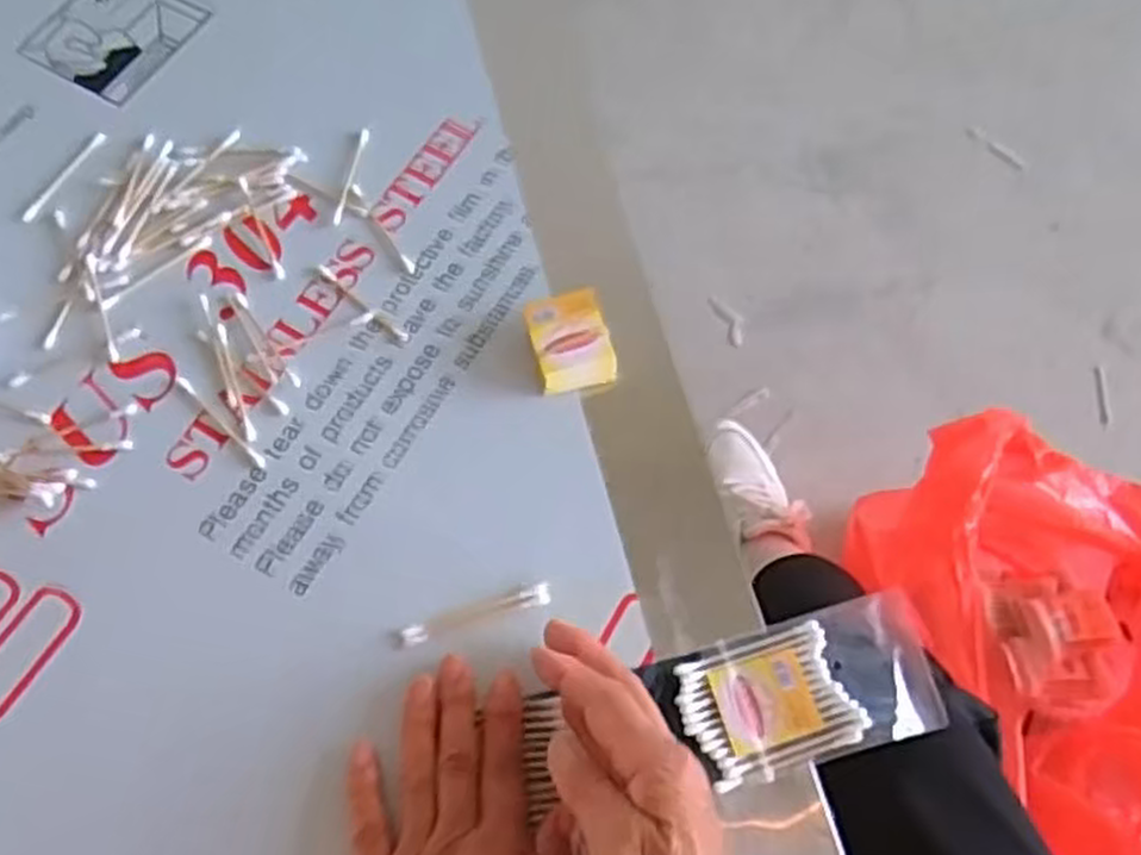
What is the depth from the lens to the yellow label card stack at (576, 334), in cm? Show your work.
Edges: (558, 294), (586, 390)
Physical span across the view ≈ 5.5 cm
Span in the image = √((586 - 558)² + (390 - 294)²) = 100 px
Focal length ≈ 930 px
Distance from the camera = focal length × physical span / span in the image = 930 × 5.5 / 100 = 51.1 cm
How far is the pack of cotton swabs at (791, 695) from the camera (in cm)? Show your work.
Edges: (673, 733), (925, 656)
Physical span across the view ≈ 12.6 cm
Span in the image = √((925 - 673)² + (733 - 656)²) = 264 px
Distance from the camera = focal length × physical span / span in the image = 930 × 12.6 / 264 = 44.4 cm
